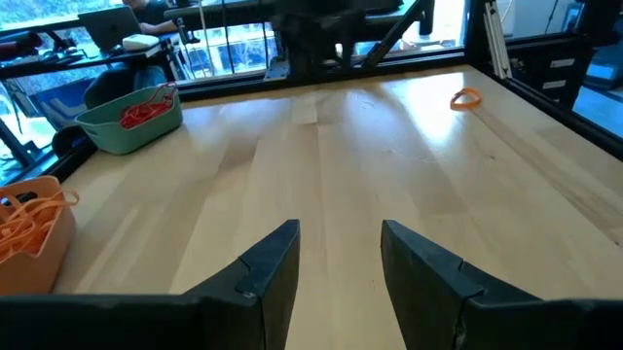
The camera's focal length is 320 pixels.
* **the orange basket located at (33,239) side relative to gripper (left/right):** Left.
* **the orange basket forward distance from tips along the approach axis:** 17 cm.
